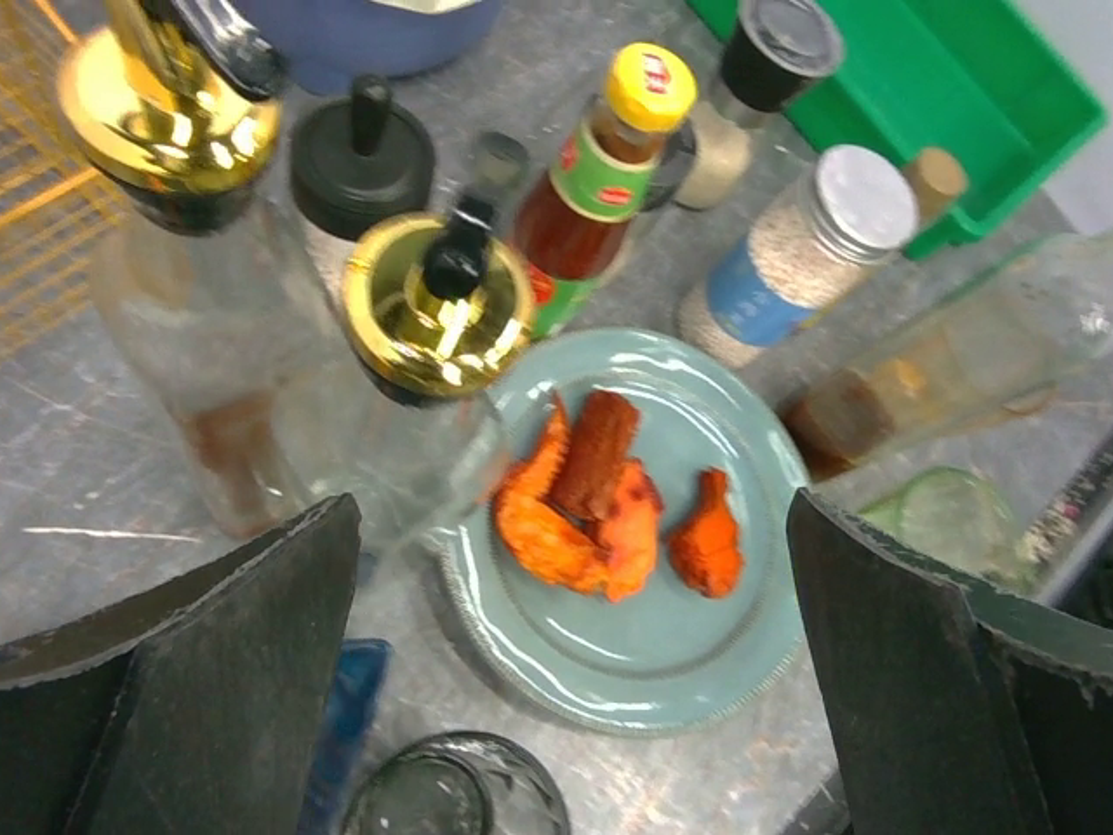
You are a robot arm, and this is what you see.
Question: I'd like to know the width of the yellow bottle cap at (x=651, y=79). [millimetres]
Answer: The yellow bottle cap at (x=651, y=79): about 32 millimetres.

Question: To pick up the small bottle at (x=835, y=225), how wide is it across, in millimetres?
Answer: Roughly 60 millimetres.

Question: length the small bottle at (x=835, y=225) please
[millimetres]
Answer: I'd guess 144 millimetres.

Question: I'm trying to figure out if the green tray or the yellow bottle cap at (x=651, y=79) is closer to the camera. Which?
Answer: The yellow bottle cap is closest.

Question: Out of the small bottle at (x=835, y=225) and the shiny gold cap at (x=435, y=343), which one is the farther away?
Answer: My answer is the small bottle.

